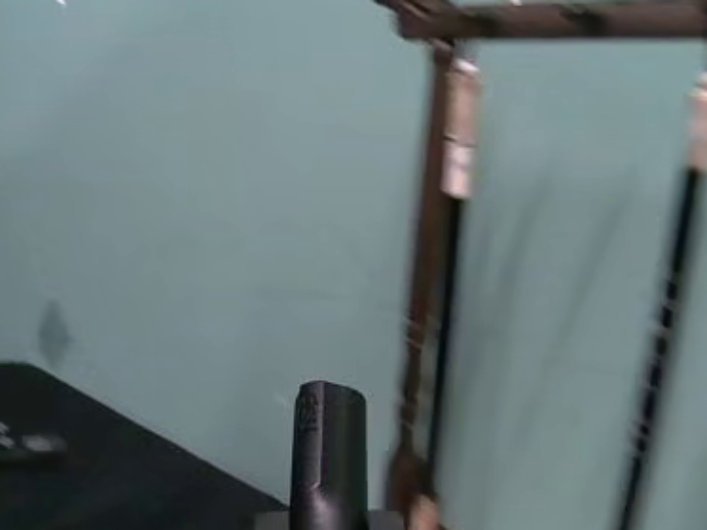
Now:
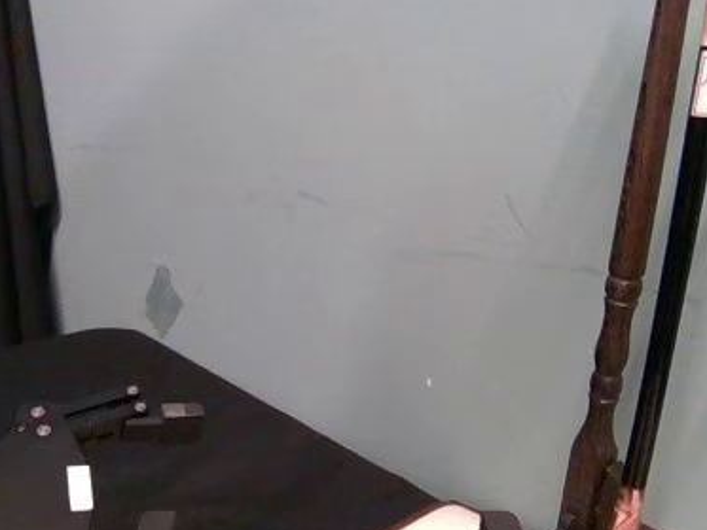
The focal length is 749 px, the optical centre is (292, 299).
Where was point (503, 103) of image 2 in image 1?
[344, 161]
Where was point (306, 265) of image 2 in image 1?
[183, 302]
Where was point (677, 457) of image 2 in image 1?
[492, 469]
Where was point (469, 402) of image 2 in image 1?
hidden
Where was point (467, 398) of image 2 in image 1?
hidden
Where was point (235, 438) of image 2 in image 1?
[118, 465]
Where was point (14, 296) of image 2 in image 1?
out of view
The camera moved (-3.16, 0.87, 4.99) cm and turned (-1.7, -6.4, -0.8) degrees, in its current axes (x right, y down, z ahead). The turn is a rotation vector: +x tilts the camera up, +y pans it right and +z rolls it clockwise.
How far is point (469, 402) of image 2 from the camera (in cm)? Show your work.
Match in image 1: hidden, so can't triangulate
Depth: about 47.8 cm
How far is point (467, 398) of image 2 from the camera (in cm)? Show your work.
Match in image 1: hidden, so can't triangulate
Depth: about 47.9 cm
